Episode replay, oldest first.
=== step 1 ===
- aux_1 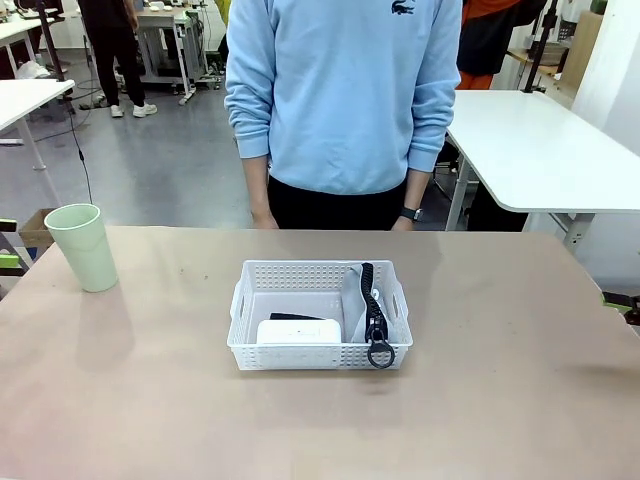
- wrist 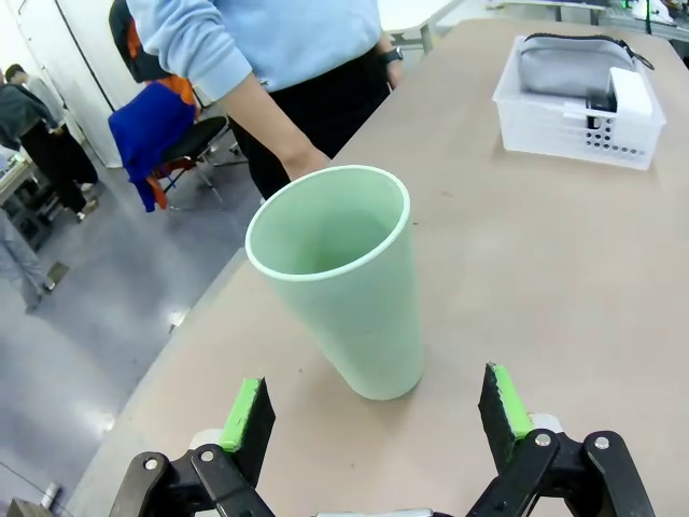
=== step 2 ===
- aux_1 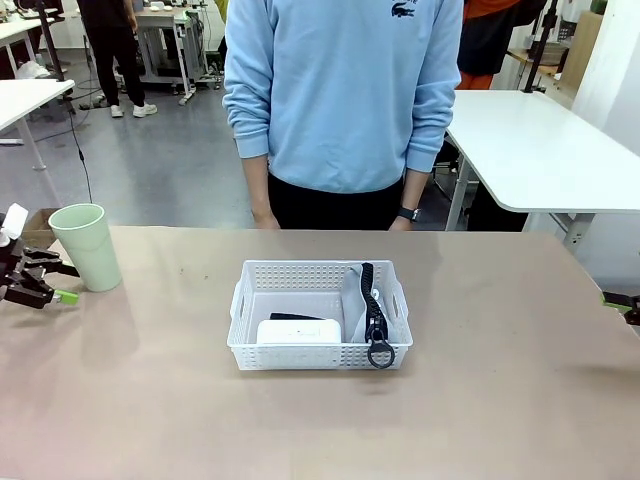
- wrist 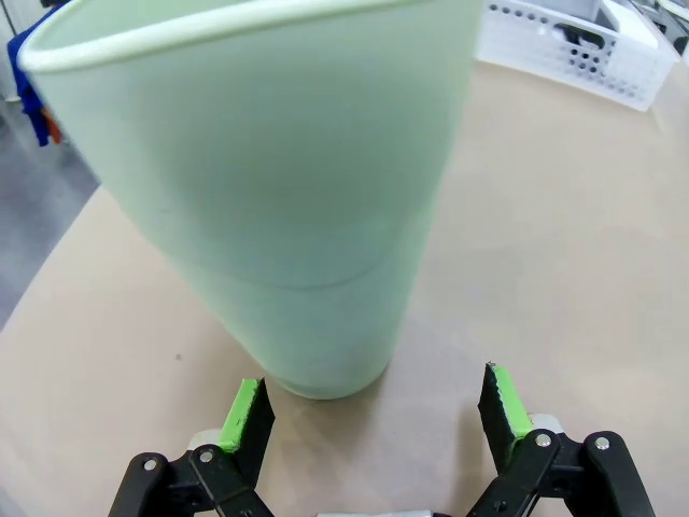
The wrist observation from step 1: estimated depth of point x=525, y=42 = 49.9 cm
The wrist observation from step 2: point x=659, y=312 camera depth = 17.8 cm
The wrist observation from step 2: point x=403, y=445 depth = 15.5 cm
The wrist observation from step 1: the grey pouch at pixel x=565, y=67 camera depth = 47.4 cm
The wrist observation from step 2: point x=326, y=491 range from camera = 14.5 cm
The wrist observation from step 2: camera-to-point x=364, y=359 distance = 13.9 cm
